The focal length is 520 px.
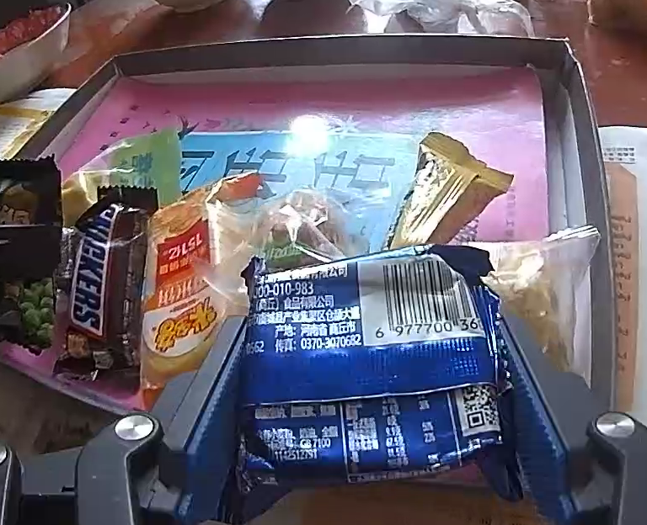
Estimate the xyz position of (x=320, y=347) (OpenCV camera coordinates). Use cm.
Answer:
(-0.1, 1.8, 10.6)

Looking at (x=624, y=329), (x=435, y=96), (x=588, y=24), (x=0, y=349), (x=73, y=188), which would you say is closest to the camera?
(x=624, y=329)

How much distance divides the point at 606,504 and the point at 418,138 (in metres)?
0.208

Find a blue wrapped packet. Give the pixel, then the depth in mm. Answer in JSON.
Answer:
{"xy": [375, 345], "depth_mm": 105}

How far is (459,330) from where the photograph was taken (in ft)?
0.342

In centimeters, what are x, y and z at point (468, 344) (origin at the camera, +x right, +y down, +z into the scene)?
(2.9, 1.7, 10.1)

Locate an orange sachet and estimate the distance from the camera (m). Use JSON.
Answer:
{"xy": [185, 294], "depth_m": 0.180}

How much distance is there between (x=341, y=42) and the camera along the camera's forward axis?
0.915ft

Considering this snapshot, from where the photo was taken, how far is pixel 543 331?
134mm

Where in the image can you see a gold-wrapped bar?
(446,189)

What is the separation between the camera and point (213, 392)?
95 millimetres

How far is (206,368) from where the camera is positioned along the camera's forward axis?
0.331 feet

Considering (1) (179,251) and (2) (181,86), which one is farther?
(2) (181,86)

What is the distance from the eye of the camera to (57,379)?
0.194 m

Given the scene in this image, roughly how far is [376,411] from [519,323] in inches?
1.43

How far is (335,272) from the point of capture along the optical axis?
0.380ft

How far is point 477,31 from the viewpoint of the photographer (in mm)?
281

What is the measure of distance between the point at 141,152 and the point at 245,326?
160 millimetres

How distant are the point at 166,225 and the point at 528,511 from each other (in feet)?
0.559

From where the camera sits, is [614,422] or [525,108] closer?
[614,422]
